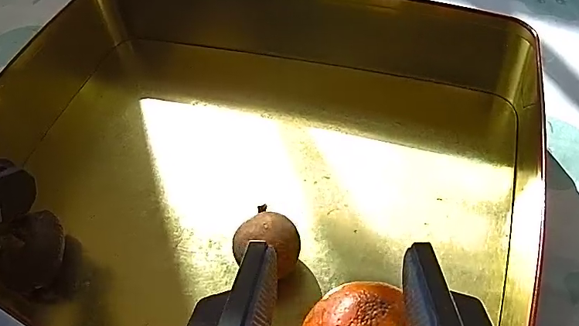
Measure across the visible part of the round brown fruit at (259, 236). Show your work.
Real size: about 2.4 cm
Endpoints: (238, 228), (299, 253)
Size in the image = sqrt((299 - 238)^2 + (253 - 228)^2) = 66 px
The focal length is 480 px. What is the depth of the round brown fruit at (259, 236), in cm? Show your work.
Distance = focal length * real size / size in the image = 480 * 2.4 / 66 = 17.5 cm
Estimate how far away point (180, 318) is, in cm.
16.3
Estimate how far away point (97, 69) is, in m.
0.26
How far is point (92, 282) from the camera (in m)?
0.17
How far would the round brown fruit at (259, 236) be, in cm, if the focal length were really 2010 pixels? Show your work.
Distance = focal length * real size / size in the image = 2010 * 2.4 / 66 = 73.1 cm
